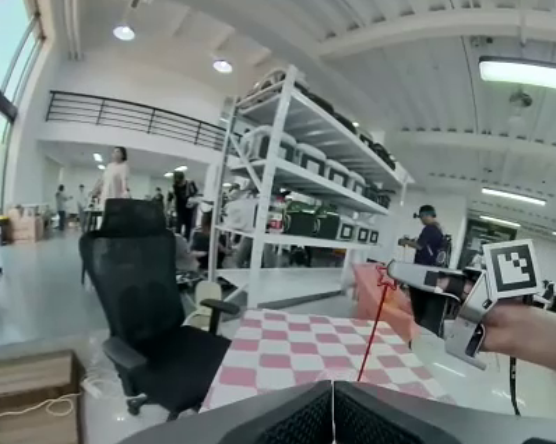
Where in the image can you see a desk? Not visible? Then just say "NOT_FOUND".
(291,338)
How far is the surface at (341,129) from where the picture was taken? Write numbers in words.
one hundred fifty-one centimetres
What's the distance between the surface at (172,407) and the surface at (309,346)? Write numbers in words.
sixty-one centimetres
